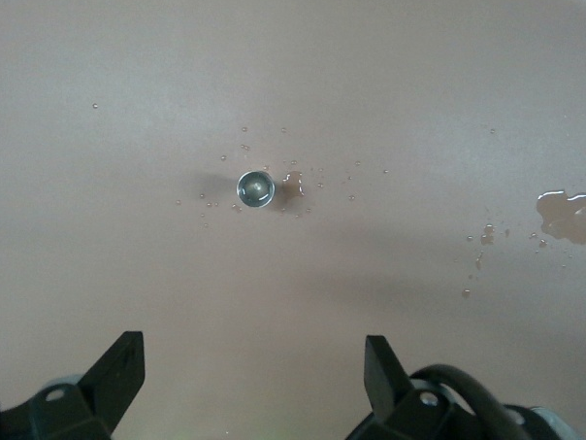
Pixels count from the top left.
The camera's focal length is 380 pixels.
Distance from the claw tips to the jigger is estimated at 13.6 inches.
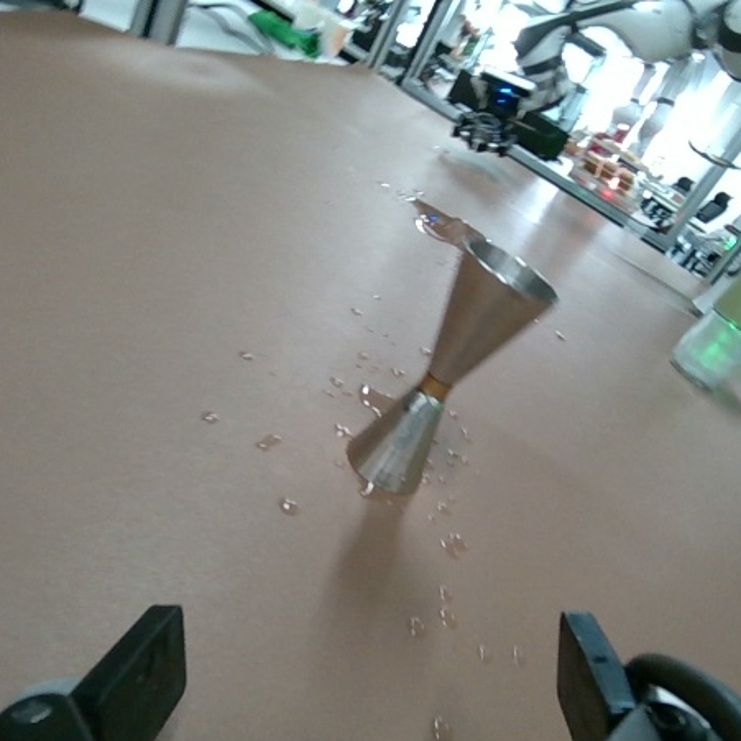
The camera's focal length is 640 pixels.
Distance from the claw tips to the jigger near (441, 370) is estimated at 5.7 inches.
